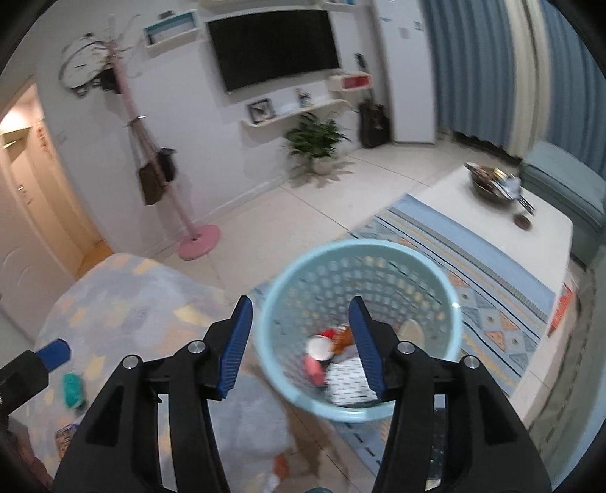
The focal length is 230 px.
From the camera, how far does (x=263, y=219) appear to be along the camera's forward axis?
164.9cm

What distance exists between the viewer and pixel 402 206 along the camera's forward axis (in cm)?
80.6

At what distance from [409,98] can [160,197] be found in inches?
91.23

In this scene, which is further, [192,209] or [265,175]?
[265,175]

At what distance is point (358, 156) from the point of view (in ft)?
6.932

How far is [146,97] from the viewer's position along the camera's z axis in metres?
1.059

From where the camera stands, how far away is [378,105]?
6.610ft

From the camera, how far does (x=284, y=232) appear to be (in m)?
1.496

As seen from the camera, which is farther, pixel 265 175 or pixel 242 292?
pixel 265 175

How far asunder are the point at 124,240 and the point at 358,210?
1.792 metres

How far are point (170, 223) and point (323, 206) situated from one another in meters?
1.193

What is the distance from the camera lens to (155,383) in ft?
0.188

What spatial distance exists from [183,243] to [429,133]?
2544 mm

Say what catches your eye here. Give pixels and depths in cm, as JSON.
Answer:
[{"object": "blue patterned rug", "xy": [492, 303], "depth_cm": 44.8}, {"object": "dark bowl", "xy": [489, 186], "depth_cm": 68.7}, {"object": "dark television", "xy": [275, 47], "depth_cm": 127.4}, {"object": "potted plant", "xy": [314, 140], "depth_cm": 170.8}, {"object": "pink coat stand", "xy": [200, 242], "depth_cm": 156.3}]

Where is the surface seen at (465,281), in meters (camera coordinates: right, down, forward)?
(0.448, 0.096, 0.525)

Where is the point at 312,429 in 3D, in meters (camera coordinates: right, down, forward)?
(0.019, 0.371, 0.367)

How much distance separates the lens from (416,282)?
33.2 centimetres

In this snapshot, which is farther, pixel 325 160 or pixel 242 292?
pixel 325 160
